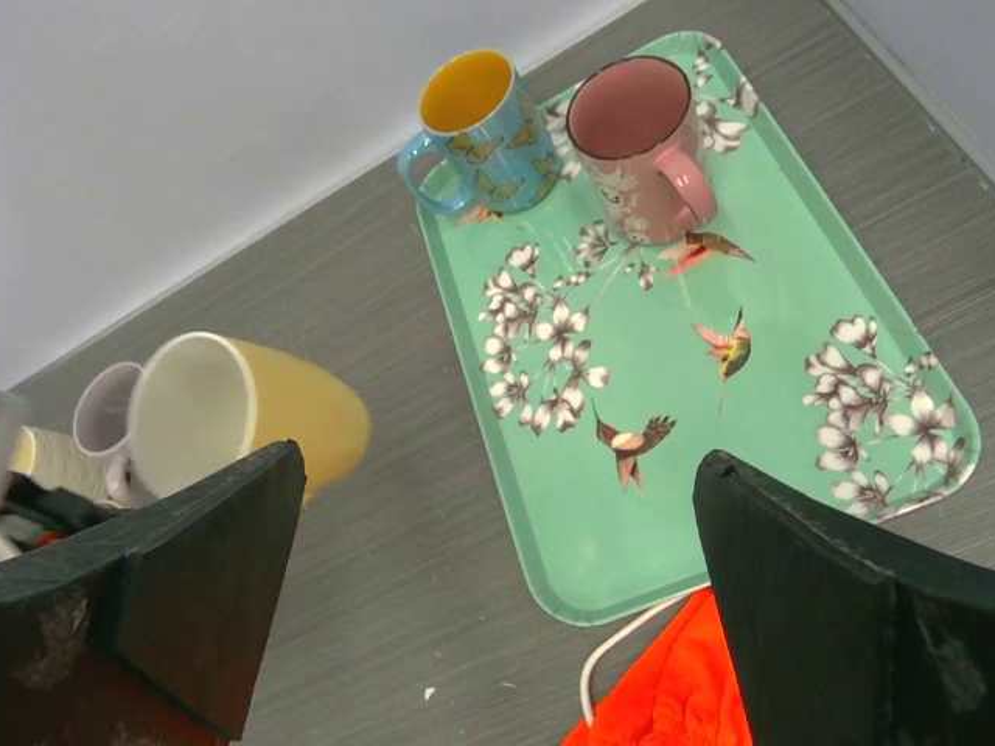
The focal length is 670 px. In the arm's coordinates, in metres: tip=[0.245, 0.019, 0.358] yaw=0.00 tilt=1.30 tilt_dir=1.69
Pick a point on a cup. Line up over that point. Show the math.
Cup: pixel (633, 123)
Where the gripper would land: (709, 597)
Gap right in the image ≈ 0.000 m
Gap up in the image ≈ 0.314 m
Image right, in the arm's axes = (cos(yaw), sin(yaw)) = (cos(0.00), sin(0.00)) = (1.000, 0.000)
Image up, in the arm's axes = (-sin(yaw), cos(yaw)) = (0.000, 1.000)
Move = gap right * image right + gap up * image up = 0.000 * (1.000, 0.000) + 0.314 * (0.000, 1.000) = (0.000, 0.314) m
New position = tip + move = (0.245, 0.019) + (0.000, 0.314) = (0.245, 0.333) m
Distance to move = sqrt(0.000^2 + 0.314^2) = 0.314 m
Lined up before the move (within 0.02 m)? 0.314 >= 0.02, so no
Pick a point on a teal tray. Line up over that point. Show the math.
Teal tray: pixel (577, 314)
Where the gripper would land: (709, 597)
Gap right in the image ≈ -0.077 m
Gap up in the image ≈ 0.225 m
Image right, in the arm's axes = (cos(yaw), sin(yaw)) = (cos(0.00), sin(0.00)) = (1.000, 0.000)
Image up, in the arm's axes = (-sin(yaw), cos(yaw)) = (0.000, 1.000)
Move = gap right * image right + gap up * image up = -0.077 * (1.000, 0.000) + 0.225 * (0.000, 1.000) = (-0.077, 0.225) m
New position = tip + move = (0.245, 0.019) + (-0.077, 0.225) = (0.168, 0.244) m
Distance to move = sqrt((-0.077)^2 + 0.225^2) = 0.238 m
Lined up before the move (within 0.02 m)? 0.238 >= 0.02, so no
